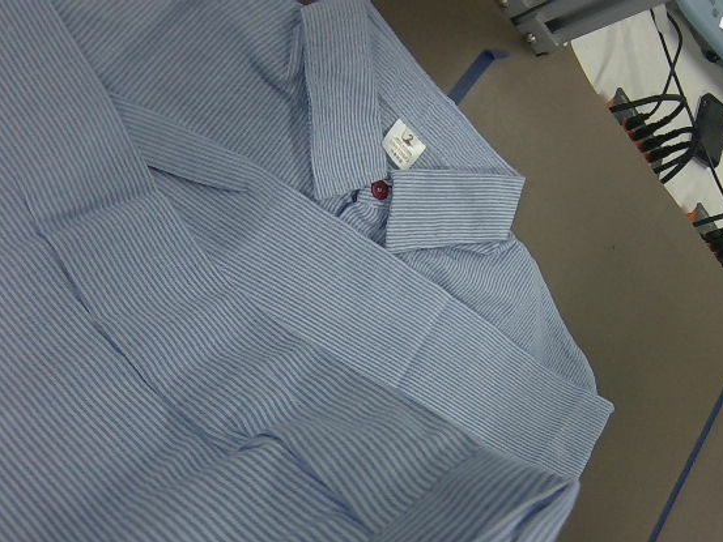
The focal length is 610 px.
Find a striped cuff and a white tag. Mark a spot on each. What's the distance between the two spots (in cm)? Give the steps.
Striped cuff: at (439, 208), depth ≈ 39.9 cm
White tag: at (403, 144), depth ≈ 38.5 cm
Gap in the image plane ≈ 4.5 cm
Depth gap = 39.9 − 38.5 = 1.4 cm
Total distance = √(gap in the image plane² + depth gap²) = √(4.5² + 1.4²) = 4.7 cm
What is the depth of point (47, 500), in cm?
29.2
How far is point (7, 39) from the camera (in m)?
0.274
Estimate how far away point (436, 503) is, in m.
0.195
